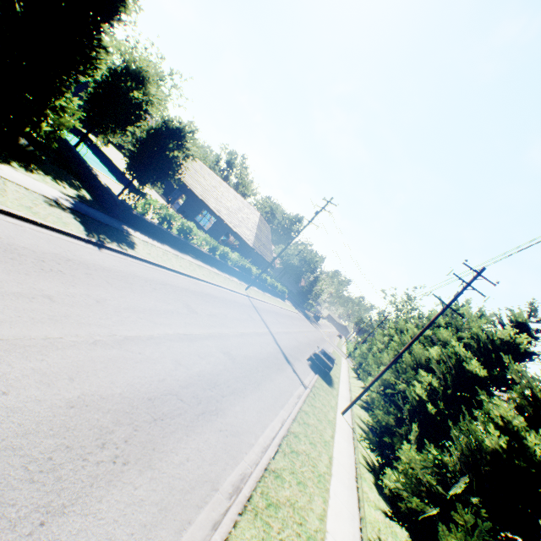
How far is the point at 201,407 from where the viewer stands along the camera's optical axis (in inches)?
269

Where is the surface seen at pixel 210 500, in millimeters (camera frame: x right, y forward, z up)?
(-1091, 4883, -4143)

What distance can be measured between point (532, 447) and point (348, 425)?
9903 mm

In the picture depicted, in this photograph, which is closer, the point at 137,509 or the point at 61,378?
the point at 137,509

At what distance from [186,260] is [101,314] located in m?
11.0

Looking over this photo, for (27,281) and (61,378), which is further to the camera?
(27,281)

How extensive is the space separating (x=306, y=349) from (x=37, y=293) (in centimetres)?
2293

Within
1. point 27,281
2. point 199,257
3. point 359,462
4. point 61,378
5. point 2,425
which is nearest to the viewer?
point 2,425

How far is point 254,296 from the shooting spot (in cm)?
2702

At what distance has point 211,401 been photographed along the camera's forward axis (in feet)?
24.1

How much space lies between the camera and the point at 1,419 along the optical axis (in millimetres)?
3496

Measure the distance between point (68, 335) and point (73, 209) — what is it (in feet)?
23.4

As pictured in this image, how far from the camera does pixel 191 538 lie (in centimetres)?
411

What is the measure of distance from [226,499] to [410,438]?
10879mm

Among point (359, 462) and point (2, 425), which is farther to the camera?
point (359, 462)

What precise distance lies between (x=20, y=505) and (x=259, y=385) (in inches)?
324

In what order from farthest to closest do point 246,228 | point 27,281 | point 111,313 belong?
point 246,228, point 111,313, point 27,281

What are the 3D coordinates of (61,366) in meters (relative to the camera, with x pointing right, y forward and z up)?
(-3.68, 4.75, -1.69)

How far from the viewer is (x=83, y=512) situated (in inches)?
133

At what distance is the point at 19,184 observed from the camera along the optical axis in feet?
28.6

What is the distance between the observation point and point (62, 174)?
1310 cm

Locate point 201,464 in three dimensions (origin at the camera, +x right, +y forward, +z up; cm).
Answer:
(-137, 538, -385)

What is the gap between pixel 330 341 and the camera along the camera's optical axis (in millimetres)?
56938
